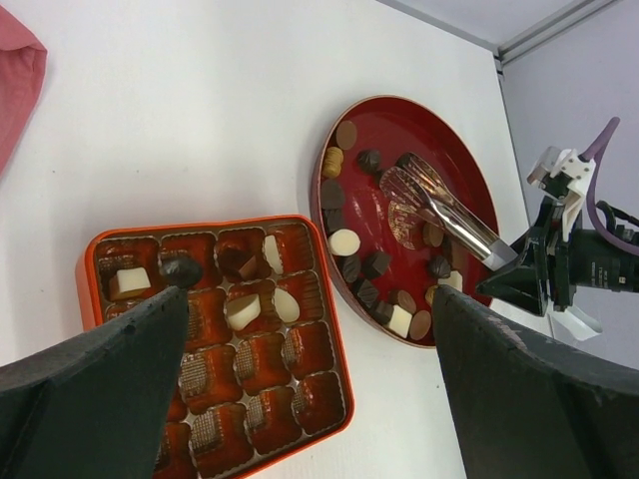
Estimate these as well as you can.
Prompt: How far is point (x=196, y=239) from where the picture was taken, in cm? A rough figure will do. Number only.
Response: 33

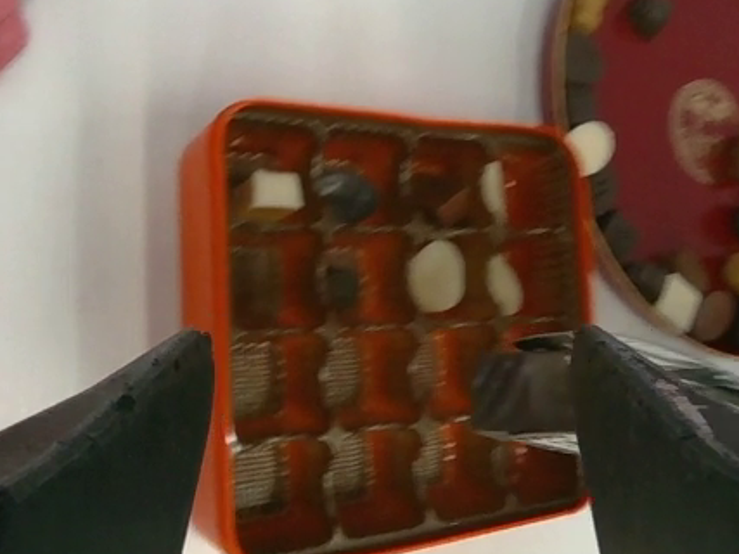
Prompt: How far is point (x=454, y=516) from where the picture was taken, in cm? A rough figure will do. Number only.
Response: 33

